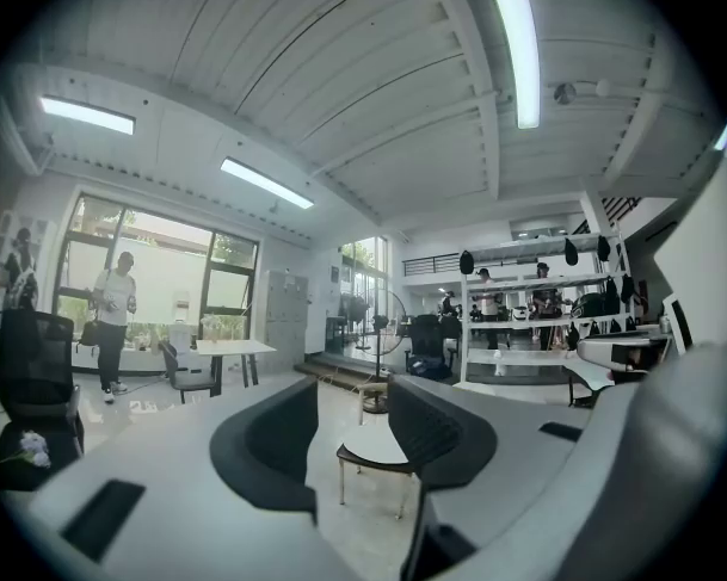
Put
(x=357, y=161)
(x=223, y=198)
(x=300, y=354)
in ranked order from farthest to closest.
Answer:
(x=300, y=354)
(x=223, y=198)
(x=357, y=161)

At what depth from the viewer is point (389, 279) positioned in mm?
7923

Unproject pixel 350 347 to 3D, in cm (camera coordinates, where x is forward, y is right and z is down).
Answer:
(494.2, -36.2, 161.1)

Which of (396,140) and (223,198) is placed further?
(223,198)

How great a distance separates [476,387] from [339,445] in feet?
5.164

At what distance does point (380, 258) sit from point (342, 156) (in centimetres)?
567.2

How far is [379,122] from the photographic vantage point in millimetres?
1465

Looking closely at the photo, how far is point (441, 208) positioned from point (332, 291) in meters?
3.728

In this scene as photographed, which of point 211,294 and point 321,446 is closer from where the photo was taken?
point 321,446

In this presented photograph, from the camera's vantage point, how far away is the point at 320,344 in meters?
4.243

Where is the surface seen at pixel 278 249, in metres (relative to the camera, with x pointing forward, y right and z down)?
(3.927, -1.983, -0.949)

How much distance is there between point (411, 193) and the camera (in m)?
2.715

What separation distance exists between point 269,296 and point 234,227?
65.25 inches

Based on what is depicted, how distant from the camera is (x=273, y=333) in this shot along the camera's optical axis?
327.7 centimetres

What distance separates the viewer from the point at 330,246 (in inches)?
170.40

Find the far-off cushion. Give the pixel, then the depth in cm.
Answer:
(368, 445), 86.7 cm

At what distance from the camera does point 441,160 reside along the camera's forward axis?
6.409ft

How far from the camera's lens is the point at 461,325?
3.646 meters
